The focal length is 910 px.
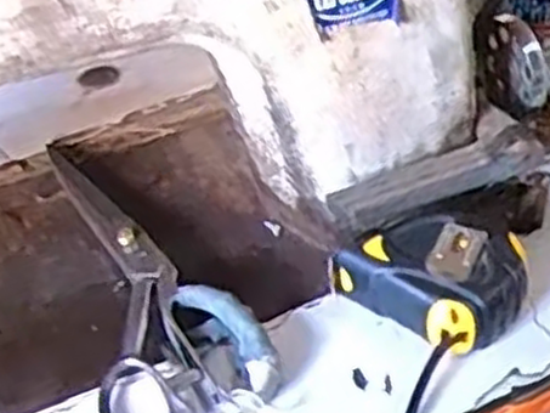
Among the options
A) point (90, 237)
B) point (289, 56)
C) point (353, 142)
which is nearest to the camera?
point (289, 56)

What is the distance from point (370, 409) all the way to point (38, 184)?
0.27 metres

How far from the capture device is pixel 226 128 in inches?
23.65

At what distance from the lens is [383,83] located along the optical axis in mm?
460

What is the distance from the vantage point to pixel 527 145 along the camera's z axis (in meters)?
0.47

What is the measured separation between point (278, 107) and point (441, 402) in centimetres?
16.2

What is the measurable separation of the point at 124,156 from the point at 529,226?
262 millimetres

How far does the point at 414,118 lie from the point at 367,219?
0.207 feet

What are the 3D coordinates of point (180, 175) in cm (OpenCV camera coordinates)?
(-5.8, -1.9, 58.0)

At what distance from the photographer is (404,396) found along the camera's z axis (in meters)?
0.43

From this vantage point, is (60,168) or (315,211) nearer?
(315,211)

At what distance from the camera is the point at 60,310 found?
0.50 metres

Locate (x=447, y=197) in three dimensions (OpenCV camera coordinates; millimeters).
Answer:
(90, -5, 466)

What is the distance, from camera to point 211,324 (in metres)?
0.47

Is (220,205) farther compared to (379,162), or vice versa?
(220,205)

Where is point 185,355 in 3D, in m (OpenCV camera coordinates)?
(-0.044, 0.075, 0.467)

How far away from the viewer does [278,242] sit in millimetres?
528

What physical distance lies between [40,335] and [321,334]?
14.5 cm

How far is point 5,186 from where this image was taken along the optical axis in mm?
581

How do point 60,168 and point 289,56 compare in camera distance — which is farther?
point 60,168

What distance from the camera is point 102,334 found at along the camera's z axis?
1.595ft

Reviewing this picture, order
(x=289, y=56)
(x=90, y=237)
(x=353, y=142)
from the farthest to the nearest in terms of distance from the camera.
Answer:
(x=90, y=237)
(x=353, y=142)
(x=289, y=56)

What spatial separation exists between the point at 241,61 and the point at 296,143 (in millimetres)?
49
